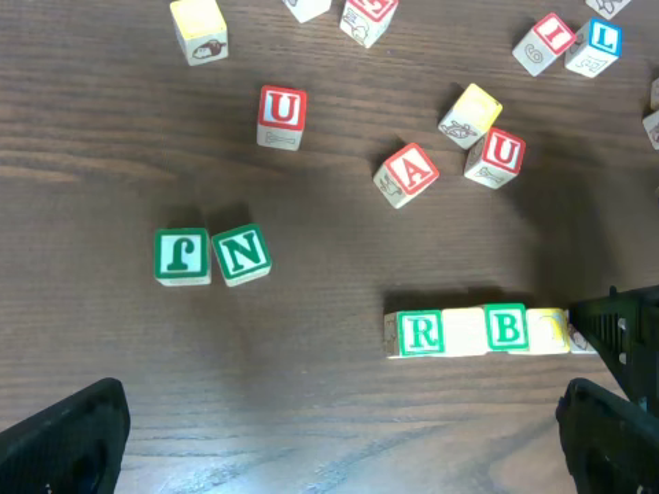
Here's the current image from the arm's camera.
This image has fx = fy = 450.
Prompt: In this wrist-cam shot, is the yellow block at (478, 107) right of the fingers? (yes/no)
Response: Yes

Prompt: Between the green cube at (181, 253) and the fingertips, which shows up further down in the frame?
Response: The fingertips

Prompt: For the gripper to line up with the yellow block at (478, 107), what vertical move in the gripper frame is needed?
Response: Up by 21 millimeters

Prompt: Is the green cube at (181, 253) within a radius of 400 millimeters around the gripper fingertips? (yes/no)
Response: Yes

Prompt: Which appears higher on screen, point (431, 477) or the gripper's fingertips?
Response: The gripper's fingertips

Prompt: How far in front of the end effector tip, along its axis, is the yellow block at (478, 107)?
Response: 263 millimeters

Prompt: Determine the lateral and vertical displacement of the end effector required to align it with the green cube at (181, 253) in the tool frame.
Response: Left by 92 millimeters and down by 46 millimeters

